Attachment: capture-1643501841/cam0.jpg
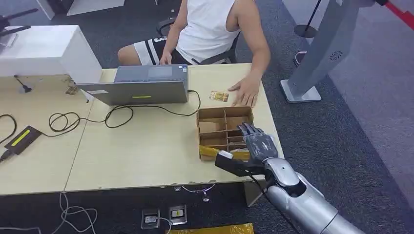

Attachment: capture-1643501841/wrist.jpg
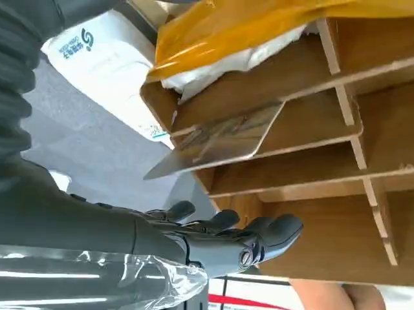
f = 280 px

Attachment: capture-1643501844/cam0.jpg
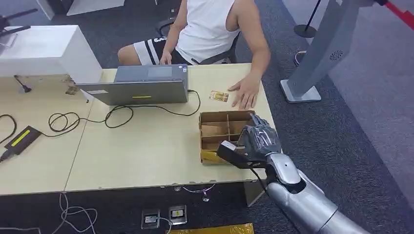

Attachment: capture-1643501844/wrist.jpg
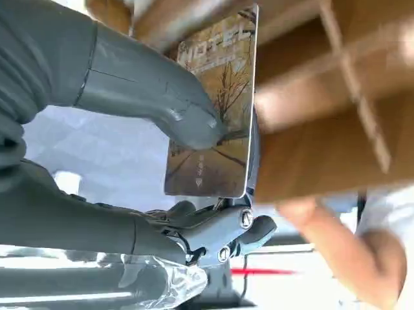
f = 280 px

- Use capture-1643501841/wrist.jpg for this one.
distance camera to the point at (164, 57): 6.3 inches
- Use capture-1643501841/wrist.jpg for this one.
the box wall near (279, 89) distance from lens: 5.1 inches
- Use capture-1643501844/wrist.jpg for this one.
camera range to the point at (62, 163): 101.3 inches
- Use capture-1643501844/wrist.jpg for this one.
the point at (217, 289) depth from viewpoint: 45.7 inches
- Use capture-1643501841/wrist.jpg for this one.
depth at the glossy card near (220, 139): 4.8 inches
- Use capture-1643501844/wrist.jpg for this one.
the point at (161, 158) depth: 92.5 inches
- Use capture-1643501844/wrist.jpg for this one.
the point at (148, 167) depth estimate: 101.3 inches
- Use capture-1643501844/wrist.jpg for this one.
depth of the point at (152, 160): 95.0 inches
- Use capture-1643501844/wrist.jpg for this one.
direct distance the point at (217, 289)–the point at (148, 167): 62.5 inches
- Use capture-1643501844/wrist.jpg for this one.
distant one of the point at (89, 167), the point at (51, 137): The point at (89, 167)
